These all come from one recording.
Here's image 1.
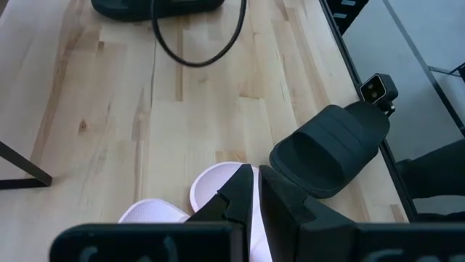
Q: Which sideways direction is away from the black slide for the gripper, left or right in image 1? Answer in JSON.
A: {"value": "left"}
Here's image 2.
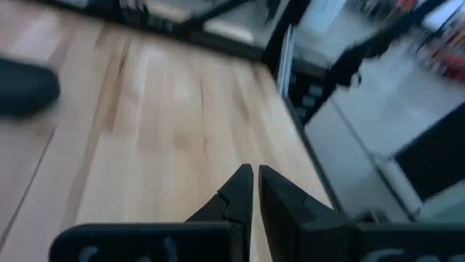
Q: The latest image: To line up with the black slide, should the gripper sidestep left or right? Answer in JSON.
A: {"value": "left"}
